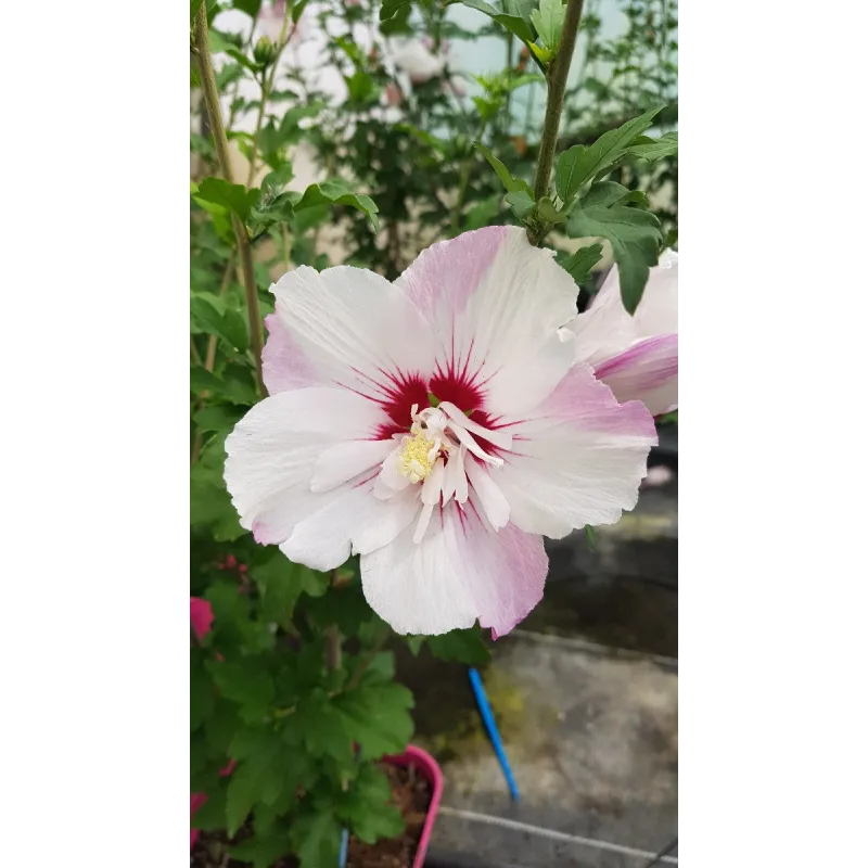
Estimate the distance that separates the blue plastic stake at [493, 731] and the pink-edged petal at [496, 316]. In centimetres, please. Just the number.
50.6

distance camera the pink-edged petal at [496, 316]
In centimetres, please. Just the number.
26.1

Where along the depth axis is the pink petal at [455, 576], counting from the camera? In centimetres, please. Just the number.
26.7

